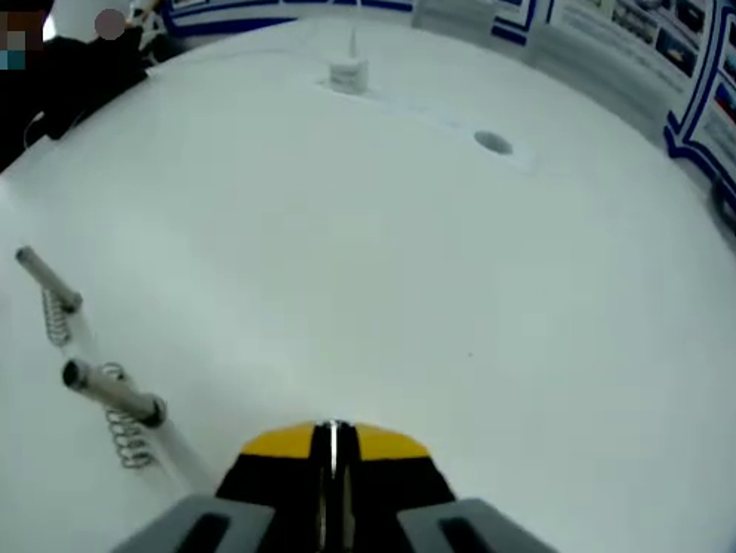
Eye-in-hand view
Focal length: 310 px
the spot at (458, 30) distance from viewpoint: 124.6 cm
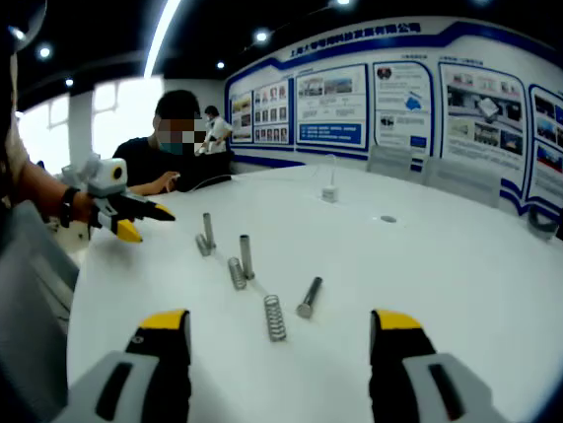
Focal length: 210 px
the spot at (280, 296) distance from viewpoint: 21.9 cm
